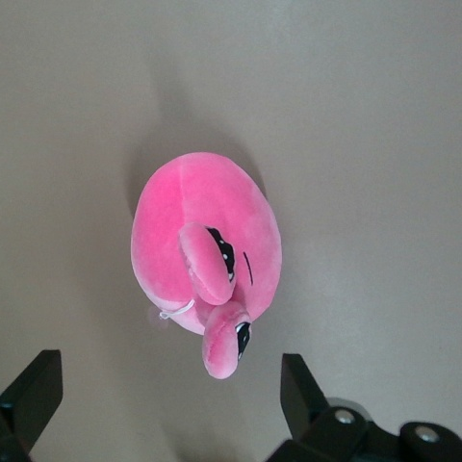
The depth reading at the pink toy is 10.4 inches.
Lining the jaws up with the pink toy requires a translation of 0.7 inches to the right and 1.6 inches up.
